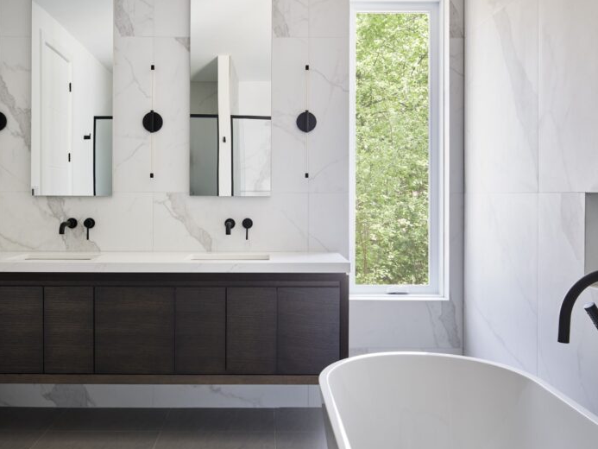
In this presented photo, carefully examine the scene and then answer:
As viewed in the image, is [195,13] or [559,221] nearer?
[559,221]

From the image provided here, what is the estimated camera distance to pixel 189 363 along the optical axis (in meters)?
2.60

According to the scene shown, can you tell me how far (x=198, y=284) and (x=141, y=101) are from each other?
119 cm

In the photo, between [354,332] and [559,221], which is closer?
[559,221]

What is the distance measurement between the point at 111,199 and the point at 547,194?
2.27m

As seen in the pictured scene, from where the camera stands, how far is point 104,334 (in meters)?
2.58

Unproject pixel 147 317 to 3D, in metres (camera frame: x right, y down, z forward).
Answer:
(-0.74, 0.45, 2.59)

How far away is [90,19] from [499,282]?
8.80ft

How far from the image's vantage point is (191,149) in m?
3.07

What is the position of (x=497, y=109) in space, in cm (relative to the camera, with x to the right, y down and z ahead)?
(100, -59, 273)

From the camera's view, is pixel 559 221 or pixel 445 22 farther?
pixel 445 22

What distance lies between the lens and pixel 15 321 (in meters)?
2.56

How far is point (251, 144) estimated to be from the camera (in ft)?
10.1

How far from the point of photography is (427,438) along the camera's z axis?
6.61ft

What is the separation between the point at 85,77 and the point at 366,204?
5.98 ft

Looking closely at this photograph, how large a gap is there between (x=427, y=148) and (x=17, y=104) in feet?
8.05

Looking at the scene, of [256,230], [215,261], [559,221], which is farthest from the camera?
[256,230]

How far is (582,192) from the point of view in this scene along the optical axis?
205 cm

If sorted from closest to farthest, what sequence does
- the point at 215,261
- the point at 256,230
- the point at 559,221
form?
1. the point at 559,221
2. the point at 215,261
3. the point at 256,230

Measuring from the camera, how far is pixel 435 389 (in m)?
2.06

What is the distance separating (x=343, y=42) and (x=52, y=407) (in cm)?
272

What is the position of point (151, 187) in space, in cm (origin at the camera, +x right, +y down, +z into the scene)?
(-87, -22, 307)

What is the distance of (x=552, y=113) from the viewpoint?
7.27 ft
